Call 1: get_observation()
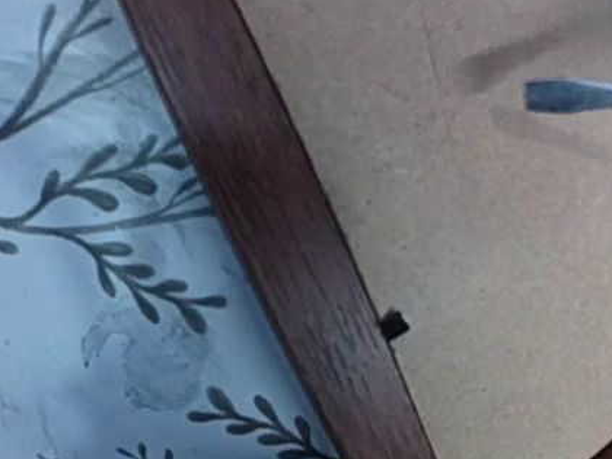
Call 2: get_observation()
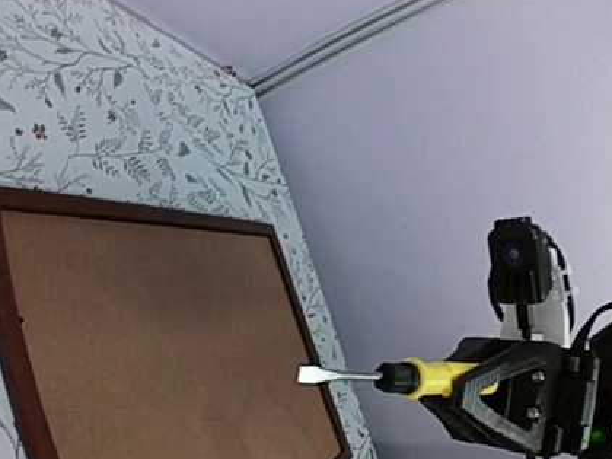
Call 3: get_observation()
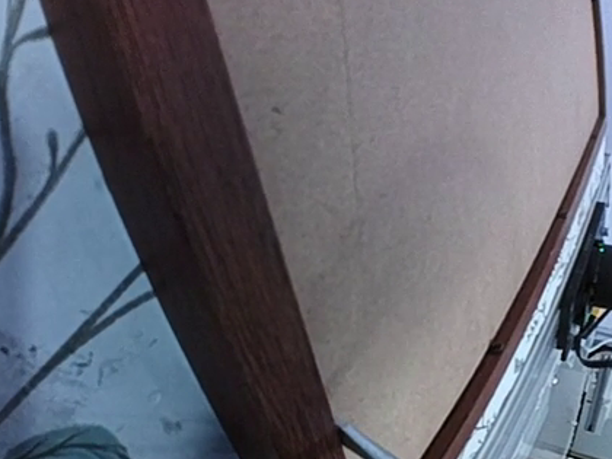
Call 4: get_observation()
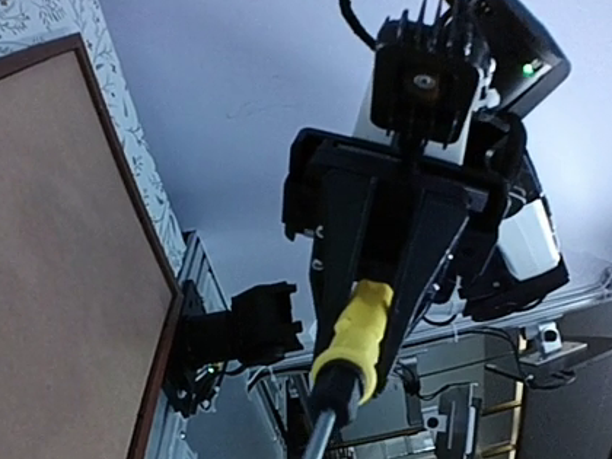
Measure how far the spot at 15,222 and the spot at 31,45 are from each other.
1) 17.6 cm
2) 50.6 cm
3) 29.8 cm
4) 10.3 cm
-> 1
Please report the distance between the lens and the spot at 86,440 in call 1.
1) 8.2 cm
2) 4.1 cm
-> 1
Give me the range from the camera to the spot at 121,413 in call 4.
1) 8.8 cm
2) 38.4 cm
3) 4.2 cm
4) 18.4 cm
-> 2
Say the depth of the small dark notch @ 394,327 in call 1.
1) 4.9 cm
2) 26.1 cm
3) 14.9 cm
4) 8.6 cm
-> 4
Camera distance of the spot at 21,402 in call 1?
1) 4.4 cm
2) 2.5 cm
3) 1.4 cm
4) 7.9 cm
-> 4
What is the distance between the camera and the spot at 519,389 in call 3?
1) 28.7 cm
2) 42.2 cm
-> 1
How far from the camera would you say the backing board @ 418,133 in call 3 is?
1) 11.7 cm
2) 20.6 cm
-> 1
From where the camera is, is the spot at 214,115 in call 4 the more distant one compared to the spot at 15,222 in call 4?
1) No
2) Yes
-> 2
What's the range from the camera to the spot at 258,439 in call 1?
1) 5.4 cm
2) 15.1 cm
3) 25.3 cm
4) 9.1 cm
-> 4
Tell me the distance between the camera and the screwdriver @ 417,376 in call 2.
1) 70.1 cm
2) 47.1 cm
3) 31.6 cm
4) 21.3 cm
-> 4
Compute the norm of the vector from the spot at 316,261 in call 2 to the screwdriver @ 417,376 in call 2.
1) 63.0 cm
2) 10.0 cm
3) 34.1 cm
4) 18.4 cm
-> 1
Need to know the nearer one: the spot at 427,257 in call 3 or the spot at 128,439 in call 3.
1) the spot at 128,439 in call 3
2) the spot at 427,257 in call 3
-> 1
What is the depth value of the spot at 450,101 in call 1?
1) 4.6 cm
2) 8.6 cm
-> 2
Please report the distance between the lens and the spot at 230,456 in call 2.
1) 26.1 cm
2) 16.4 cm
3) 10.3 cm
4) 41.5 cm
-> 4
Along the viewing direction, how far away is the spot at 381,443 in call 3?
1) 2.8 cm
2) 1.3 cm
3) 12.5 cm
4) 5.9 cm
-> 3
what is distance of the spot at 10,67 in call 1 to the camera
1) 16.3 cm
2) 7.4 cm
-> 2
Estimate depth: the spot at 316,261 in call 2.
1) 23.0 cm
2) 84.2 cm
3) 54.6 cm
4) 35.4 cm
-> 2
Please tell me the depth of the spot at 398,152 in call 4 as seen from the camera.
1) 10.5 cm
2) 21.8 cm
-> 2
